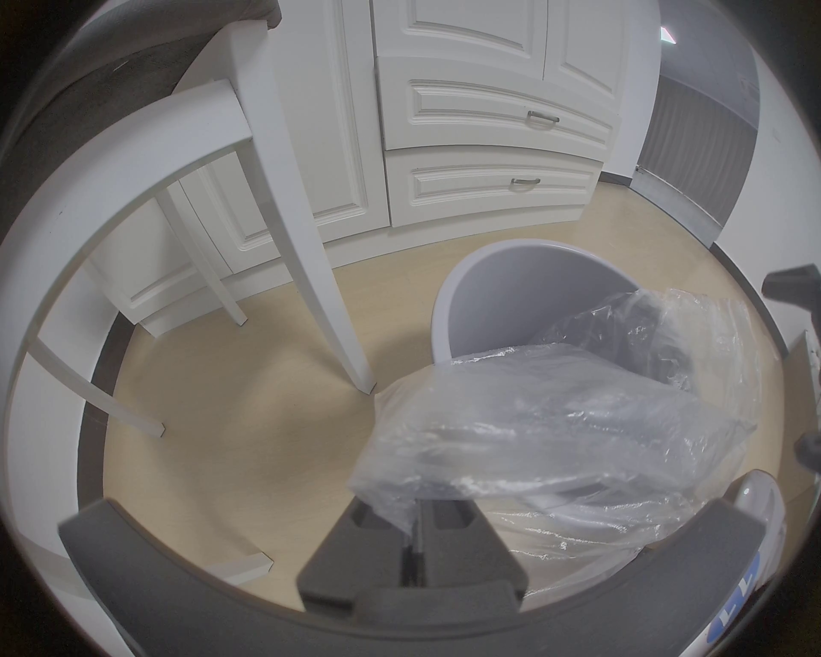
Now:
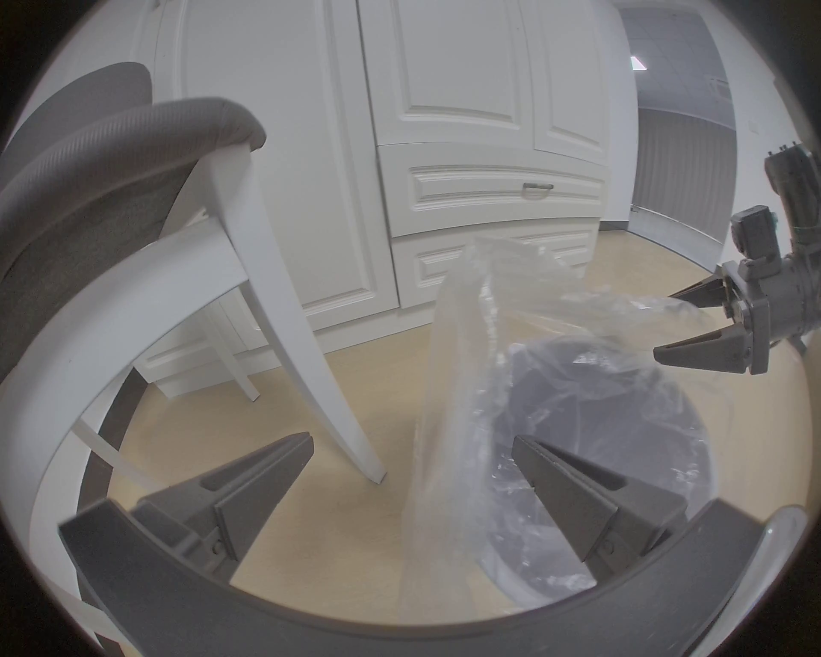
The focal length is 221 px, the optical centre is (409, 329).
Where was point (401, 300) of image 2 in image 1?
[392, 218]
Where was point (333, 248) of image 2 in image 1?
[323, 160]
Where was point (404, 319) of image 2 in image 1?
[395, 239]
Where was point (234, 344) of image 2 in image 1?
[219, 268]
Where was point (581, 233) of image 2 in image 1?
[582, 174]
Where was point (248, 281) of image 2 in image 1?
[251, 140]
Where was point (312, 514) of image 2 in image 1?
[304, 428]
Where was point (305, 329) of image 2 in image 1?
[303, 200]
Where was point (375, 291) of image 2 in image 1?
[366, 208]
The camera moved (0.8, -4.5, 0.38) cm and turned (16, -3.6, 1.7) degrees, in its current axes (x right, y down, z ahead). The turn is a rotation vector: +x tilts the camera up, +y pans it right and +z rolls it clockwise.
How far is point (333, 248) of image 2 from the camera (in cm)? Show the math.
Same point in image 1: (323, 160)
Lens distortion: too large to triangulate
Depth by eye ≈ 42.4 cm
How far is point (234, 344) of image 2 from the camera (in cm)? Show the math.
Same point in image 1: (219, 268)
Lens distortion: too large to triangulate
Depth by eye ≈ 45.7 cm
